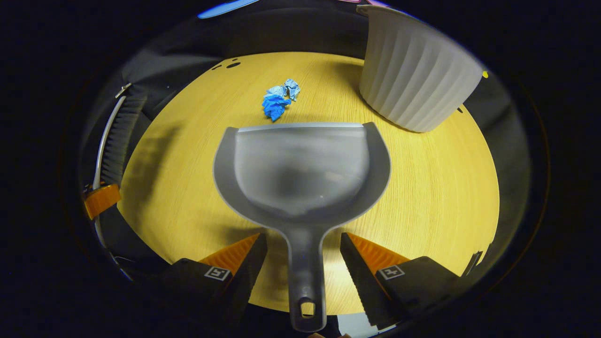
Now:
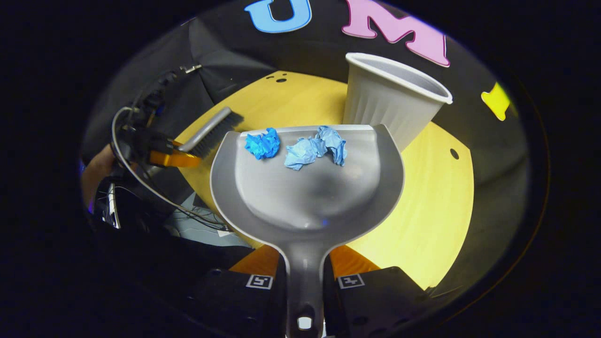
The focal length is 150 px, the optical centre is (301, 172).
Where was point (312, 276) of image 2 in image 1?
on the gripper
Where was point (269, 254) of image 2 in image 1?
on the gripper
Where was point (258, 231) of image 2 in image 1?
moved
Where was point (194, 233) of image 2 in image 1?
hidden
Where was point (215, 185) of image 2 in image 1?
moved
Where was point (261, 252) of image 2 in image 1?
on the gripper
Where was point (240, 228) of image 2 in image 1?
moved
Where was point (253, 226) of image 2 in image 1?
moved
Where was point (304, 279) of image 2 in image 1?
on the gripper
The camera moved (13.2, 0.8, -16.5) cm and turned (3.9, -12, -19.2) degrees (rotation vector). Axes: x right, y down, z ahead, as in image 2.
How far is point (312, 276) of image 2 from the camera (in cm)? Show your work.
In image 1: it moves with the camera, so can't triangulate
Estimated depth ~ 8.2 cm
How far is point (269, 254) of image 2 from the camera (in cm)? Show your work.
In image 1: it moves with the camera, so can't triangulate
Estimated depth ~ 10.5 cm
